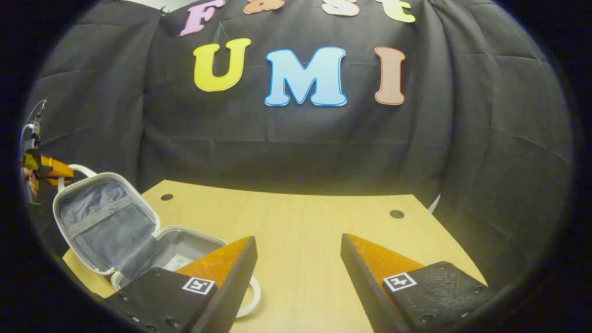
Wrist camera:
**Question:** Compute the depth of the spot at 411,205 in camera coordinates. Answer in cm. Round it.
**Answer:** 59 cm

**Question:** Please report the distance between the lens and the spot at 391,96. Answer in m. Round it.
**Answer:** 0.65 m

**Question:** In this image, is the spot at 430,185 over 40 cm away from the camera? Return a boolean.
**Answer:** True

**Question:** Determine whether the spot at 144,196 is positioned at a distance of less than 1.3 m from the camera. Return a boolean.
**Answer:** True

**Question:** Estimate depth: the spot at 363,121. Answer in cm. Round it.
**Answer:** 71 cm

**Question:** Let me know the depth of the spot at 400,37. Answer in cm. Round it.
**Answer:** 54 cm

